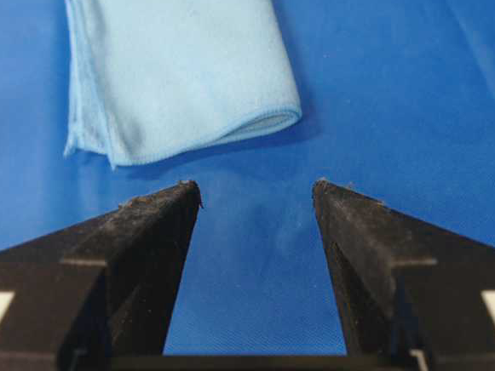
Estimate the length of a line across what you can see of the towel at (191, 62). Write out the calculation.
Physical size ~ 15.0 cm
Endpoints: (69, 81), (285, 49)
Apparent size = sqrt((285 - 69)**2 + (81 - 49)**2) = 218 px
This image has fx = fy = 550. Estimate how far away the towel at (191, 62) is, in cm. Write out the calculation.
Distance from the camera = focal length * physical size / apparent size = 550 * 15.0 / 218 = 37.8 cm
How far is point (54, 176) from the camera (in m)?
0.351
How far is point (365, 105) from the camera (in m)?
0.361
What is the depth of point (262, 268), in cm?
31.3
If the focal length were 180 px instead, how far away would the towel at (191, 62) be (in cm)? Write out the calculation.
Distance from the camera = focal length * physical size / apparent size = 180 * 15.0 / 218 = 12.4 cm
